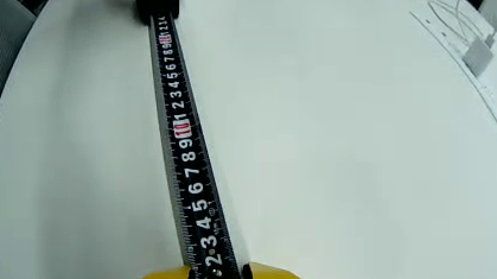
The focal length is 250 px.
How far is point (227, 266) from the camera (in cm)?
11.3
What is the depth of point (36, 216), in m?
0.14
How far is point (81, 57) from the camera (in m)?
0.22
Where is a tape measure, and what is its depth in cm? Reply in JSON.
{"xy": [201, 224], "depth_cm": 12.6}
